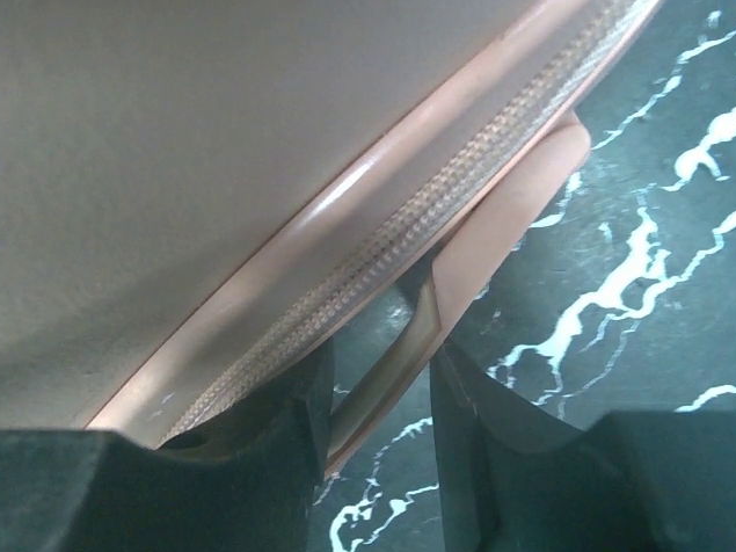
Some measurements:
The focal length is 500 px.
Compared with pixel <282, 525>, pixel <203, 270> is farther from the lens by 0.11 metres.
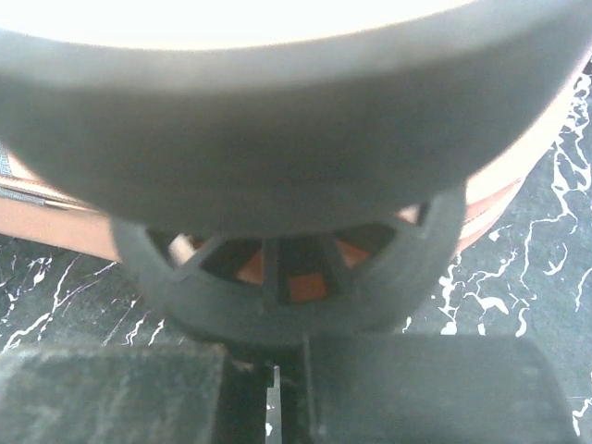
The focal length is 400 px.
Compared with pixel <25, 423>, pixel <395, 298> is farther from the lens by 0.05 metres.
